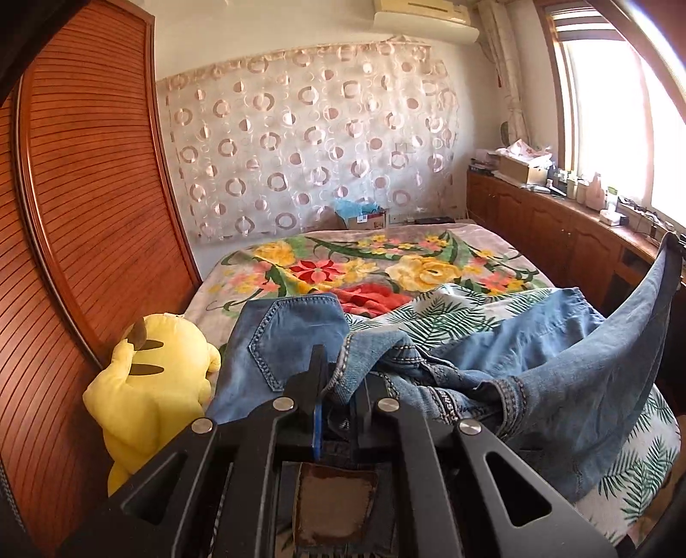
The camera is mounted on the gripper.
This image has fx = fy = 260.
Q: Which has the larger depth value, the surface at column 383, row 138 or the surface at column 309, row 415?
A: surface at column 383, row 138
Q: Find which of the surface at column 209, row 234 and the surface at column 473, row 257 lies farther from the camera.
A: surface at column 209, row 234
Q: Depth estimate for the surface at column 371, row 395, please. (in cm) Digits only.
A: 8.7
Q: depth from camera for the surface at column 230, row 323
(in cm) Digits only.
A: 70.9
